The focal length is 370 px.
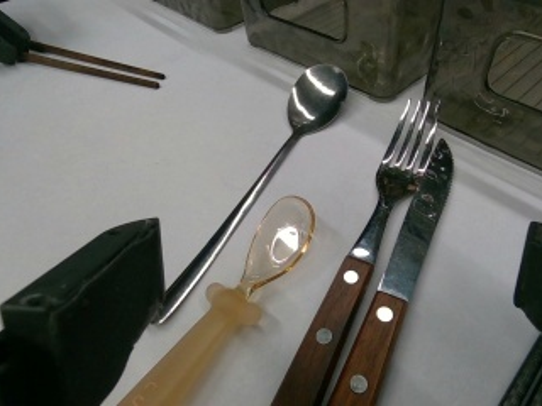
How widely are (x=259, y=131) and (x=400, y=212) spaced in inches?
4.08

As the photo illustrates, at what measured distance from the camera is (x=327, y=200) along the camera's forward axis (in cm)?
18.7

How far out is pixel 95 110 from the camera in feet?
0.922

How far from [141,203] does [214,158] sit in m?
0.048

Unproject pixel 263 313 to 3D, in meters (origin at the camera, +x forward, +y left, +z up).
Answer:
(0.153, 0.003, -0.046)

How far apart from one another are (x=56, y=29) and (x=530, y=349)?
48.0 centimetres

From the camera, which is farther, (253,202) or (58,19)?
(58,19)

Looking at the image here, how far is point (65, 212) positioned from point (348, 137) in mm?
165

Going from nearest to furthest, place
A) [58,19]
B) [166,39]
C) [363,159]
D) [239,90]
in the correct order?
[363,159] < [239,90] < [166,39] < [58,19]

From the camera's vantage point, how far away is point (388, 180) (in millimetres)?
186

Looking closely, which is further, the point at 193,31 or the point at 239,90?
the point at 193,31

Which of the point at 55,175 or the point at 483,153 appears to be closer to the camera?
the point at 483,153

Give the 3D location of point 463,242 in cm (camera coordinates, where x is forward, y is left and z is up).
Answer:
(15.9, -8.7, -1.8)

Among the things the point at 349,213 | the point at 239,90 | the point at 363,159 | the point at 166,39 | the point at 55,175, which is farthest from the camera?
the point at 166,39

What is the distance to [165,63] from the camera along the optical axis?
0.314m

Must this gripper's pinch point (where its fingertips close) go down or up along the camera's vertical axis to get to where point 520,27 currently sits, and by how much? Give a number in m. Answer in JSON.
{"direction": "up", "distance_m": 0.081}

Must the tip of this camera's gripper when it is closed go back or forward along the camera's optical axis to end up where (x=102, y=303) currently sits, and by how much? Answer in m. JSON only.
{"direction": "back", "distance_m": 0.044}

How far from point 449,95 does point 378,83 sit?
0.160 ft

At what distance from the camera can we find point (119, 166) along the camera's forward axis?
23.2 cm

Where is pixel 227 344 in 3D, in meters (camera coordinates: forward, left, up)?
(0.148, 0.017, -0.056)

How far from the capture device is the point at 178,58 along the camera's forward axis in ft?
1.040

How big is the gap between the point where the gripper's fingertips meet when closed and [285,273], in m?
0.053

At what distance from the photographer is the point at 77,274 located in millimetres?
66

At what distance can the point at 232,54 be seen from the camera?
0.307 m

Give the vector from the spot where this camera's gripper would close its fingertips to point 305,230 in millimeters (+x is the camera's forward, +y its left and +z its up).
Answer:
(57, 2, -6)

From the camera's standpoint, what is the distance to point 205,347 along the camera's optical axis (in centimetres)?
13.8

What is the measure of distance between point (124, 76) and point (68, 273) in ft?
0.908
